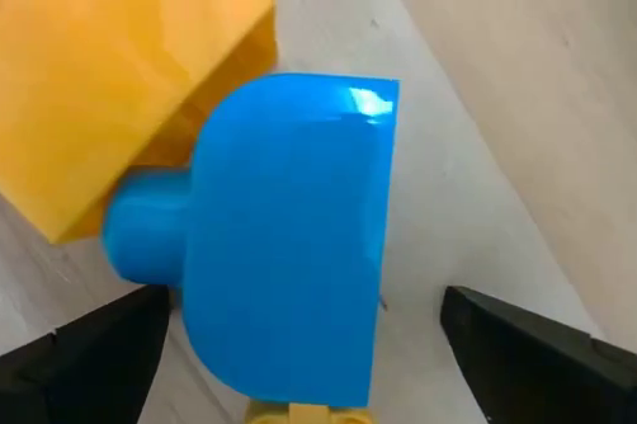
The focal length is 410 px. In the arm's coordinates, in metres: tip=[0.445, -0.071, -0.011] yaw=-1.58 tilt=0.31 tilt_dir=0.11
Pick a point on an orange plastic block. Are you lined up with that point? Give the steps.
Orange plastic block: at (85, 83)
Going straight down, the gripper lands at: (309, 300)
Gap right in the image ≈ -0.042 m
Gap up in the image ≈ 0.047 m
Image right, in the arm's axes = (cos(yaw), sin(yaw)) = (cos(-1.58), sin(-1.58)) = (-0.009, -1.000)
Image up, in the arm's axes = (-sin(yaw), cos(yaw)) = (1.000, -0.009)
Move = gap right · image right + gap up · image up = -0.042 · (-0.009, -1.000) + 0.047 · (1.000, -0.009) = (0.047, 0.042) m
New position = tip + move = (0.445, -0.071) + (0.047, 0.042) = (0.492, -0.029) m
Length of the move = √(0.047² + 0.042²) = 0.063 m
Lined up (within 0.02 m)? 0.063 ≥ 0.02, so no
